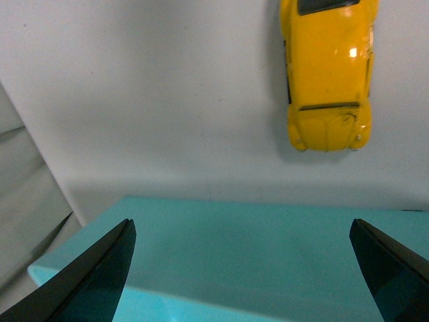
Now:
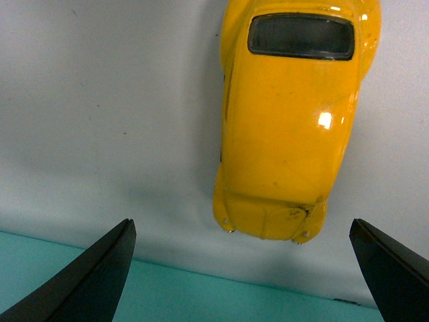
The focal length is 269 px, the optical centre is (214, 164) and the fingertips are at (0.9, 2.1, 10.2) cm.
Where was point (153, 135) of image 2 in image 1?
[239, 97]
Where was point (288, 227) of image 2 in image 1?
[344, 132]
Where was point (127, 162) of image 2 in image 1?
[223, 122]
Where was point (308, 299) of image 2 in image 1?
[377, 211]
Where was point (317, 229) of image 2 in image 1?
[366, 134]
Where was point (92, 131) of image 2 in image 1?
[197, 104]
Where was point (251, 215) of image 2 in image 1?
[316, 128]
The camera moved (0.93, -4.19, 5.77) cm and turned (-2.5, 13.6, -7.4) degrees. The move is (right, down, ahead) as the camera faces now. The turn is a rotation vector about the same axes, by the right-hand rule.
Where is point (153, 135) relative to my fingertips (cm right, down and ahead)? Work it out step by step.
Match in image 1: (239, 97)
Lens distortion: small
Corrected for the turn = (239, 97) rotated by (2.5, -13.6, 7.4) degrees = (184, 84)
Parallax in y = 84 - 135 = -51 px
Pixels from centre = 84 - 164 = -80 px
Depth = (focal length × move down - pixels from centre × move ahead) / parallax = (269 × (-4.19) - (-80) × 5.77) / (-51) = (-1127.11 - (-461.6)) / (-51) = -665.51 / (-51) = 13.0 cm
Right of the camera = (x - centre x) × depth / focal length = (153 - 214) × 13.0 / 269 = -2.9 cm
Down from the camera = (y - centre y) × depth / focal length = (135 - 164) × 13.0 / 269 = -1.4 cm
From the fingertips = (right, down, depth) - fingertips = (-2.9, -1.4, 13.0) - (0.9, 2.1, 10.2) = (-3.8, -3.5, 2.8) cm
If I closed now, would that point be between the fingertips? no
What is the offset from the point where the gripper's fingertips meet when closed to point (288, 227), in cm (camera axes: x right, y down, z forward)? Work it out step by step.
Match in image 1: (344, 132)
Lens distortion: small
Corrected for the turn = (344, 132) rotated by (2.5, -13.6, 7.4) degrees = (276, 135)
Parallax in y = 135 - 227 = -92 px
Pixels from centre = 135 - 164 = -29 px
Depth = (focal length × move down - pixels from centre × move ahead) / parallax = (269 × (-4.19) - (-29) × 5.77) / (-92) = (-1127.11 - (-167.33)) / (-92) = -959.78 / (-92) = 10.4 cm
Right of the camera = (x - centre x) × depth / focal length = (288 - 214) × 10.4 / 269 = 2.9 cm
Down from the camera = (y - centre y) × depth / focal length = (227 - 164) × 10.4 / 269 = 2.4 cm
From the fingertips = (right, down, depth) - fingertips = (2.9, 2.4, 10.4) - (0.9, 2.1, 10.2) = (2.0, 0.3, 0.2) cm
If I closed now, would that point be between the fingertips? maybe
